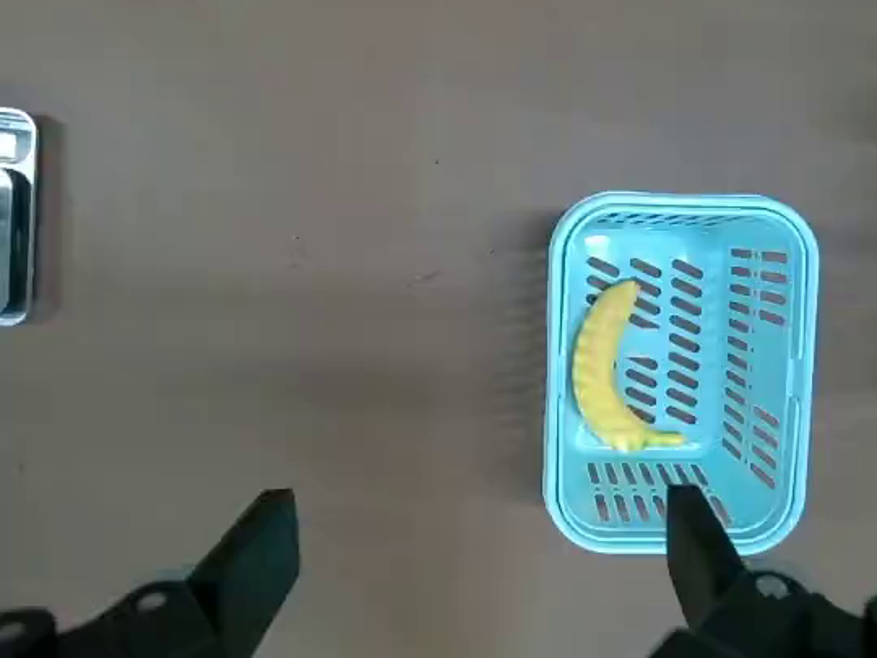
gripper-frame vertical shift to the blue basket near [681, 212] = 6.2 centimetres up.
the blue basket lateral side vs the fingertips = Right.
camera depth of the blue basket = 46.7 centimetres.
